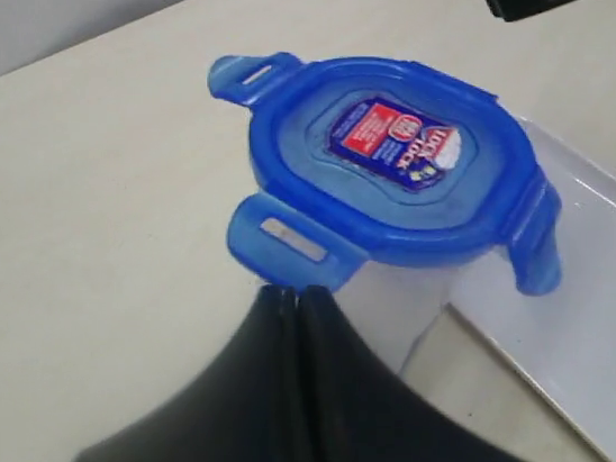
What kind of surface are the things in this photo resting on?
A plain, pale cream surface
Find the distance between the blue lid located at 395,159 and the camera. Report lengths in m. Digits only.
0.152
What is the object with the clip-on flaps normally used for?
It is normally used to seal a food storage container.
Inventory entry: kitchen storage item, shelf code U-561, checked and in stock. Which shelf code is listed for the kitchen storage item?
The shelf code listed is U-561.
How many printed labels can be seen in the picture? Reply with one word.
One
